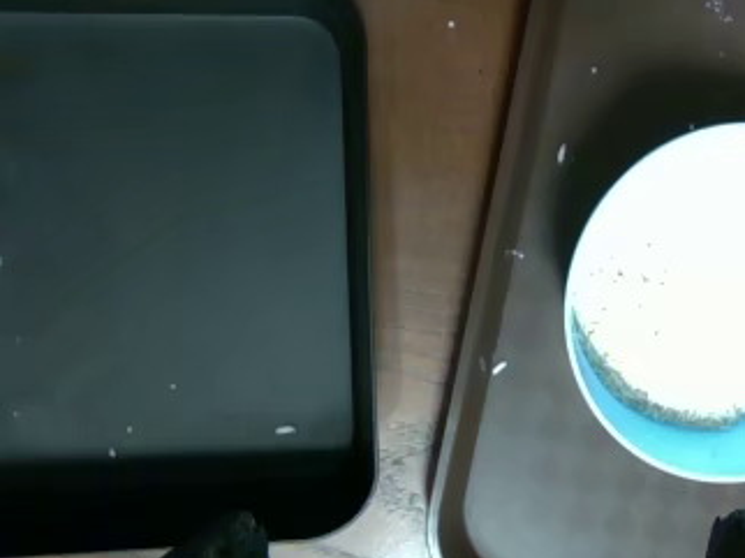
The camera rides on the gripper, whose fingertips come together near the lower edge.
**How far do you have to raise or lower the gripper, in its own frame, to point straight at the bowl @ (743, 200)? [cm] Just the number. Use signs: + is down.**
2.3

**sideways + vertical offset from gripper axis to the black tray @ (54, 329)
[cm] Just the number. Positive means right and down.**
(-15.3, 6.1)

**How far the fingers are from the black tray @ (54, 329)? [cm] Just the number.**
23.1

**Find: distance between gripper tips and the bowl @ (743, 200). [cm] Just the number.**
21.9

